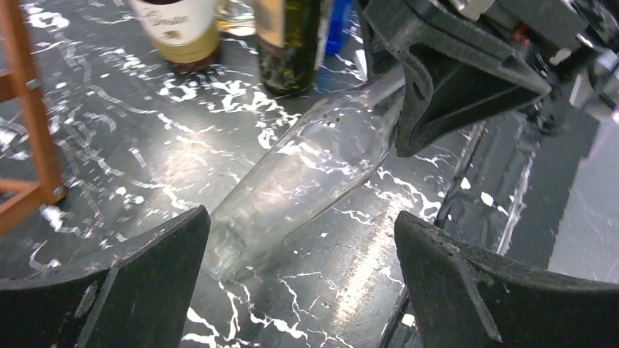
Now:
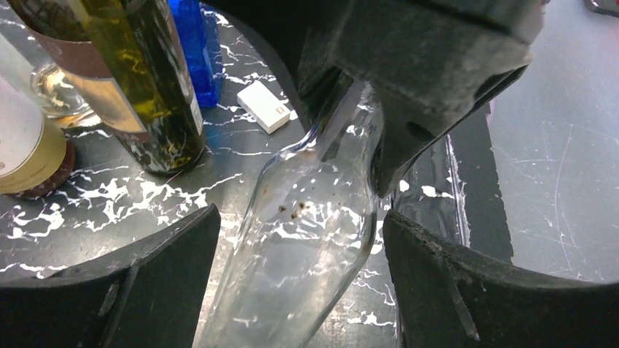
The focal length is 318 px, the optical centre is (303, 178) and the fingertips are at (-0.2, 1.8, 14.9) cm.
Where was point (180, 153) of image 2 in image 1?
[293, 82]
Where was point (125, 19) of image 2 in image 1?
out of view
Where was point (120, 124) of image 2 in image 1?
[267, 35]
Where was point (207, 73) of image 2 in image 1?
[340, 25]
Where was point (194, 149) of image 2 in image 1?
[305, 82]
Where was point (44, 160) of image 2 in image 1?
[202, 46]
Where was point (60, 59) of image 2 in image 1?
out of view
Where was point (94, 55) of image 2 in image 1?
out of view
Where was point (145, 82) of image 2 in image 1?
[299, 15]
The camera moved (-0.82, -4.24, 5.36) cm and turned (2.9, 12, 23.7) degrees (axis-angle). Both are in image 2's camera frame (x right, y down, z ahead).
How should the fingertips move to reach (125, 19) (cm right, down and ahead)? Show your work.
Match in image 1: out of view, so can't triangulate
Depth ≈ 16.1 cm
Right of the camera ≈ -9.2 cm
Down from the camera ≈ -8.2 cm
From the fingertips = (right, down, depth) - fingertips = (-9.2, -8.2, 16.1) - (-0.2, 1.8, 14.9) = (-9.0, -10.0, 1.2) cm
Between the fingers? no
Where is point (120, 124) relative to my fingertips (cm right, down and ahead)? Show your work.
Match in image 1: (267, 35)
Lens distortion: small
With the camera's turn undone = (267, 35) rotated by (-2.9, -12, -23.7) degrees = (145, 86)
Shift in y = 86 - 124 = -38 px
Pixels from centre = 86 - 178 = -92 px
Depth = (focal length × move down - pixels from centre × move ahead) / shift = (318 × (-4.24) - (-92) × 5.36) / (-38) = (-1348.32 - (-493.12)) / (-38) = -855.2 / (-38) = 22.5 cm
Right of the camera ≈ -13.1 cm
Down from the camera ≈ -3.9 cm
From the fingertips = (right, down, depth) - fingertips = (-13.1, -3.9, 22.5) - (-0.2, 1.8, 14.9) = (-12.9, -5.7, 7.6) cm
Between the fingers? no
